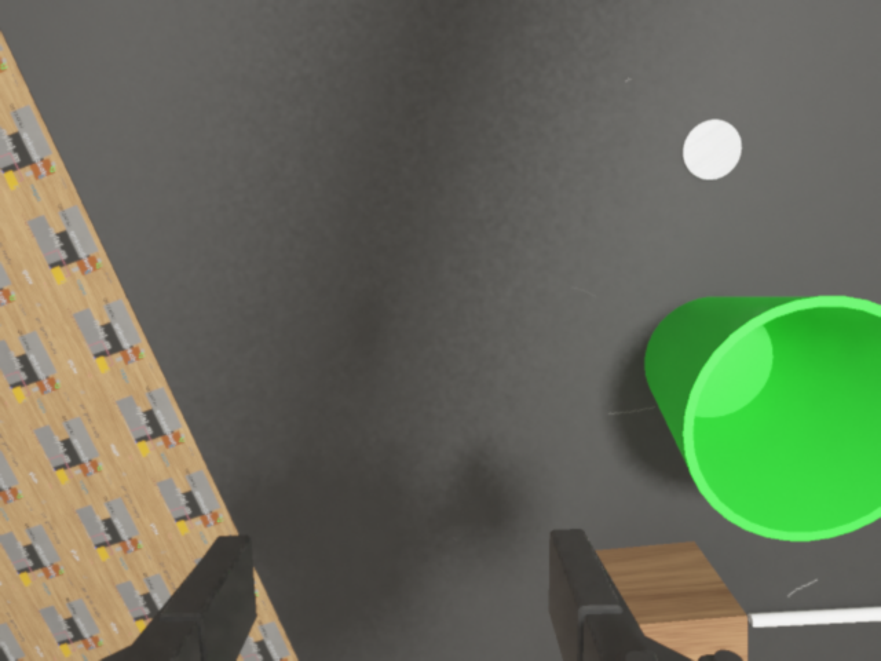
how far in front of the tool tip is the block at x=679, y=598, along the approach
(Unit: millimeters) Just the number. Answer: 95
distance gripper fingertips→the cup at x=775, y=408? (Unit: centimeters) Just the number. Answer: 19.3
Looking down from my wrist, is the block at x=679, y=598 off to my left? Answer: No
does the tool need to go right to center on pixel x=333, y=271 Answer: No
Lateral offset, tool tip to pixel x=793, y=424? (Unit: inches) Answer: 6.2 right
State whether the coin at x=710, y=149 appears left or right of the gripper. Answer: right
